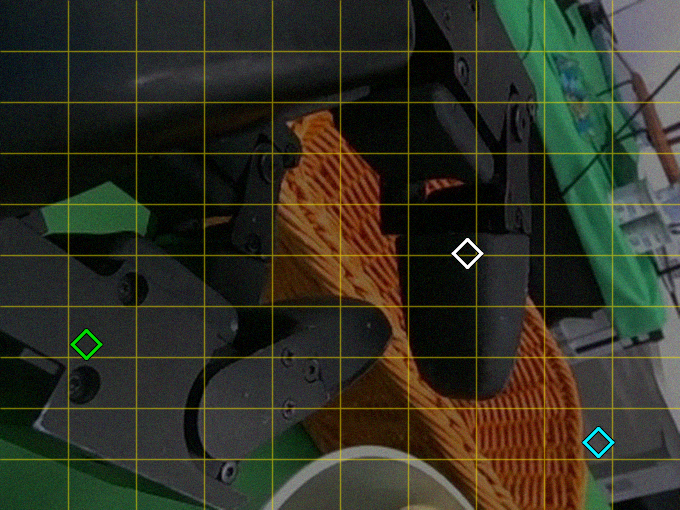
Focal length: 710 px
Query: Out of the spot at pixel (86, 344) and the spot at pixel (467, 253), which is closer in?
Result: The spot at pixel (86, 344).
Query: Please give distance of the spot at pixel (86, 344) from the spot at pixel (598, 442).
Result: 1331 mm.
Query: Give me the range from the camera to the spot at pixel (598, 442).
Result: 1264 mm.
